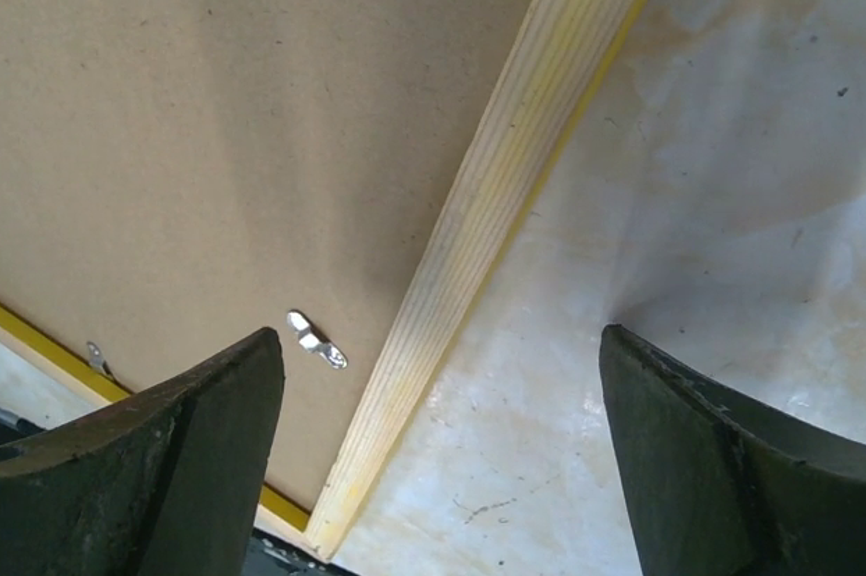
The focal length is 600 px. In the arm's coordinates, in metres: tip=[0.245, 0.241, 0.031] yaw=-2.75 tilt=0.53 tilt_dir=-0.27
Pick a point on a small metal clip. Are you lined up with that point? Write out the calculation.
Small metal clip: at (312, 341)
Going straight down, the gripper lands at: (470, 300)
Offset right in the image ≈ -0.057 m
Offset up in the image ≈ -0.035 m
Image right, in the arm's axes = (cos(yaw), sin(yaw)) = (cos(-2.75), sin(-2.75)) = (-0.924, -0.382)
Image up, in the arm's axes = (-sin(yaw), cos(yaw)) = (0.382, -0.924)
Move = offset right * image right + offset up * image up = -0.057 * (-0.924, -0.382) + (-0.035) * (0.382, -0.924) = (0.039, 0.054) m
Target = tip + move = (0.245, 0.241) + (0.039, 0.054) = (0.284, 0.295) m
Length of the move = sqrt(0.039^2 + 0.054^2) = 0.067 m
Lined up (within 0.02 m)? 0.067 >= 0.02, so no
